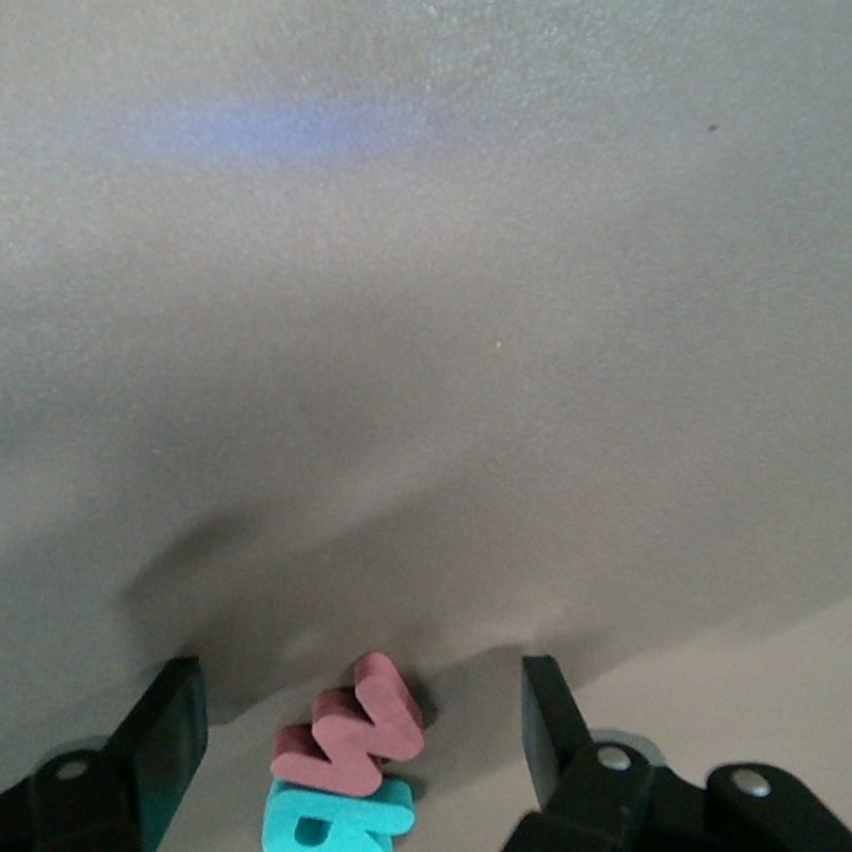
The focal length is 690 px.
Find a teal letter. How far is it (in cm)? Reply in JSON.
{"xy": [338, 813], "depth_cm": 15.9}
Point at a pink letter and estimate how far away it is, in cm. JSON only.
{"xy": [352, 733], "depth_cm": 15.1}
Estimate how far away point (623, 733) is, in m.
0.169
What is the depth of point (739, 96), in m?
0.119
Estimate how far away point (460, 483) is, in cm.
14.0
